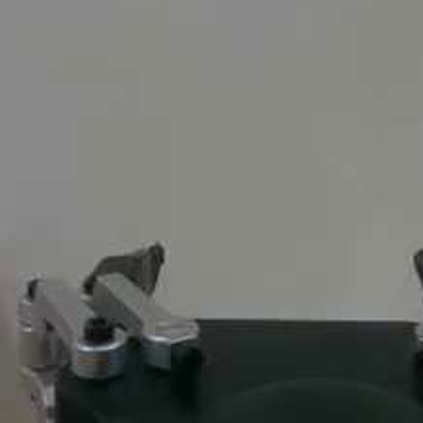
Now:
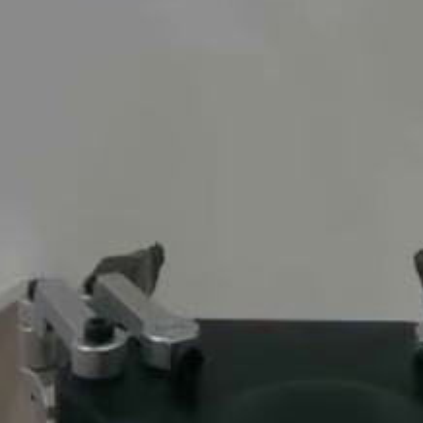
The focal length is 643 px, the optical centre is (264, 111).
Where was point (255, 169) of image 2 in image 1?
[202, 167]
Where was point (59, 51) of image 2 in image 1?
[6, 38]
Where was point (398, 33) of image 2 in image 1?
[352, 37]
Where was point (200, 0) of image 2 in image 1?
out of view
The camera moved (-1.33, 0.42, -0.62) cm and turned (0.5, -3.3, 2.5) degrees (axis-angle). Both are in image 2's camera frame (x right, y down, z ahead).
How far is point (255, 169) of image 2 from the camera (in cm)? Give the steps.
Same point in image 1: (202, 167)
Lens distortion: small
Corrected for the turn = (202, 167) rotated by (-0.5, 3.3, -2.5) degrees = (242, 174)
Disparity in x = 242 − 255 = -13 px
Pixels from centre = 242 − 264 = -22 px
Depth = (focal length × move right − pixels from centre × move ahead) ÷ disparity = (643 × (-1.33) − (-22) × (-0.62)) ÷ (-13) = (-855.19 − 13.64) ÷ (-13) = -868.83 ÷ (-13) = 66.8 cm
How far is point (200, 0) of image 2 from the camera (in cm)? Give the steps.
Same point in image 1: out of view, so can't triangulate
Estimated depth ≈ 66.1 cm
